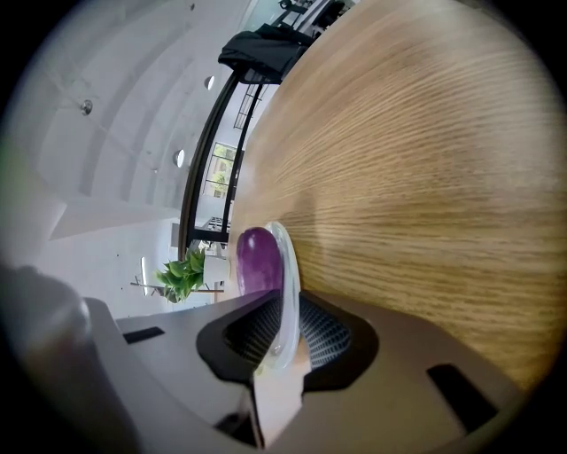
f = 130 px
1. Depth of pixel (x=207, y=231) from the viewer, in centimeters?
65.9 centimeters
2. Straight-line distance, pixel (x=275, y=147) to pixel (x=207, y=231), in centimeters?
61.9 centimeters
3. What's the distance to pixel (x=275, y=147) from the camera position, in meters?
0.223 meters
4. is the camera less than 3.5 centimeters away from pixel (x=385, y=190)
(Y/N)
N
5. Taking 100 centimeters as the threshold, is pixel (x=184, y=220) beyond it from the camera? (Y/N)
N
